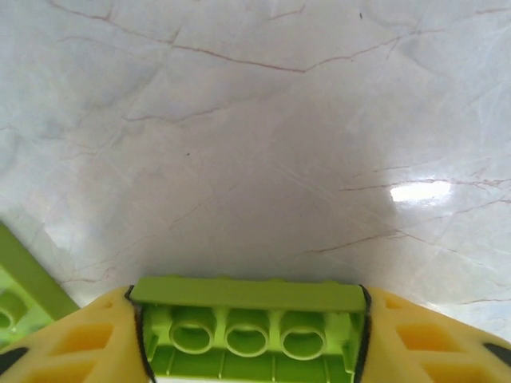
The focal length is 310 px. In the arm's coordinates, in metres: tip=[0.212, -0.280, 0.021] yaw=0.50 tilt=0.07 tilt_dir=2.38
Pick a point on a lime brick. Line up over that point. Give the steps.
Lime brick: at (249, 335)
Going straight down, the gripper lands at: (253, 311)
Offset right in the image ≈ -0.002 m
Offset up in the image ≈ -0.004 m
Image right, in the arm's axes = (cos(yaw), sin(yaw)) = (cos(0.50), sin(0.50)) = (0.878, 0.479)
Image up, in the arm's axes = (-sin(yaw), cos(yaw)) = (-0.479, 0.878)
Move = offset right * image right + offset up * image up = -0.002 * (0.878, 0.479) + (-0.004) * (-0.479, 0.878) = (0.000, -0.004) m
New position = tip + move = (0.212, -0.280) + (0.000, -0.004) = (0.212, -0.284) m
Distance to move = sqrt(0.000^2 + (-0.004)^2) = 0.004 m
Lined up before the move (within 0.02 m)? 0.004 < 0.02, so yes
